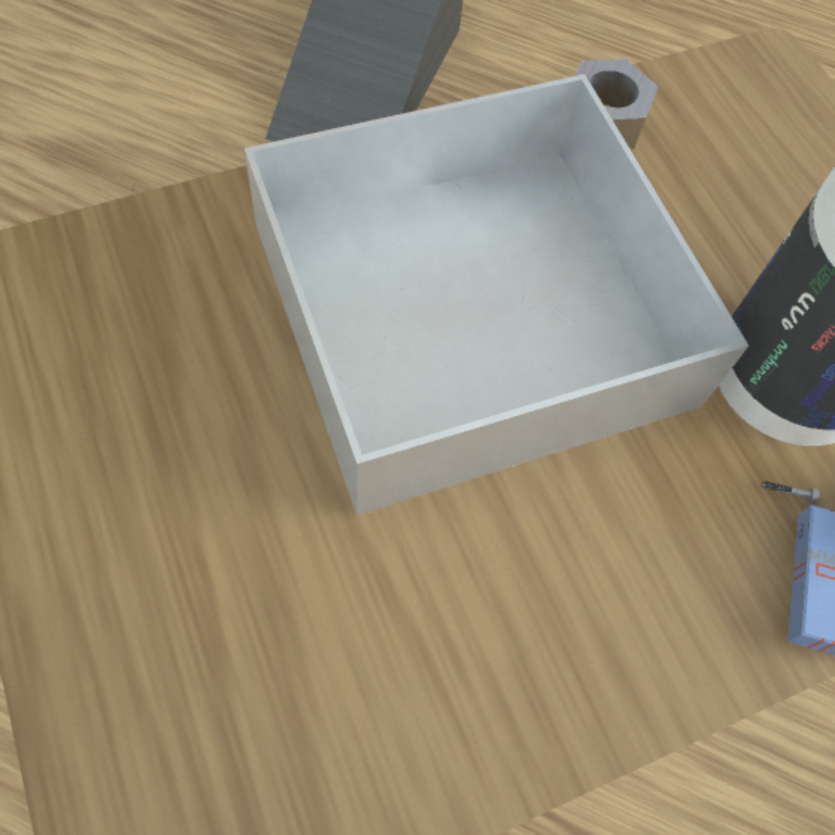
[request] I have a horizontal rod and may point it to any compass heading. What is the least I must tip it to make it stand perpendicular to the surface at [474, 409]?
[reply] 90°
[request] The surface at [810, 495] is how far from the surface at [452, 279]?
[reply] 17 cm
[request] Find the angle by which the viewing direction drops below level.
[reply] 63°
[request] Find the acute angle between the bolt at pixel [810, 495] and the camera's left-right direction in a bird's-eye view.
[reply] 13°
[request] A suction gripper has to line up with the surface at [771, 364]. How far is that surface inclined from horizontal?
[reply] 90°
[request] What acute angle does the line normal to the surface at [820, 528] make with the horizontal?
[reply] 89°
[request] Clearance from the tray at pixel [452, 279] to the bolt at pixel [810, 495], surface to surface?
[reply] 4 cm
